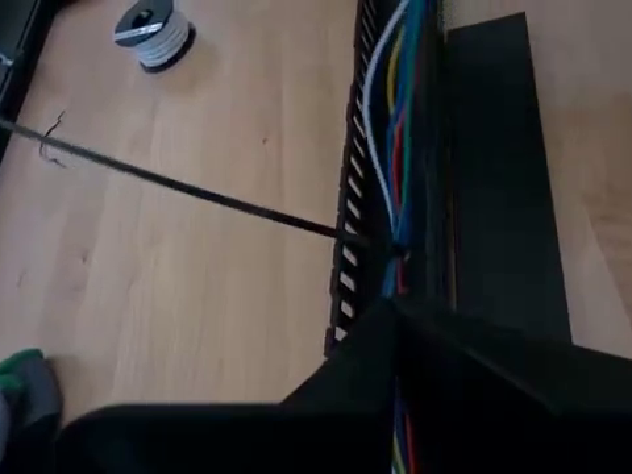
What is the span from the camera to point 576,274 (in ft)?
0.62

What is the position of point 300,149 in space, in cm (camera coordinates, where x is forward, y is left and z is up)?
(30.3, 1.0, 6.1)

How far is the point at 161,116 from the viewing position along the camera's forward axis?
1.295 ft

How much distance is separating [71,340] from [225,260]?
0.440 feet

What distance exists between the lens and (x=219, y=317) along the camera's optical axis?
0.27 m

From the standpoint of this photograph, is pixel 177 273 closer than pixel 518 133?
No

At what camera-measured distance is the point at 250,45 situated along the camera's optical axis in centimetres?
38.2

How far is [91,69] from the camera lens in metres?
0.49

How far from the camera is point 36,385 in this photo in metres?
0.29

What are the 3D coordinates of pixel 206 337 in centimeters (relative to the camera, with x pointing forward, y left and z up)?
(27.1, 6.7, -6.2)

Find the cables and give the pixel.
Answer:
(396, 120)

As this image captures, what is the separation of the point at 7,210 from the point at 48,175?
0.05 meters

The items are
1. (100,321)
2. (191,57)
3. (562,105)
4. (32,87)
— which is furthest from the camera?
(32,87)

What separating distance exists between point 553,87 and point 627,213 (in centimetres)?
8.9

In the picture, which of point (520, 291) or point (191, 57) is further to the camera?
point (191, 57)

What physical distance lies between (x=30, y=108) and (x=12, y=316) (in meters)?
0.27

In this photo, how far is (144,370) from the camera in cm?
28.2

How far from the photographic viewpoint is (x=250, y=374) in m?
0.25
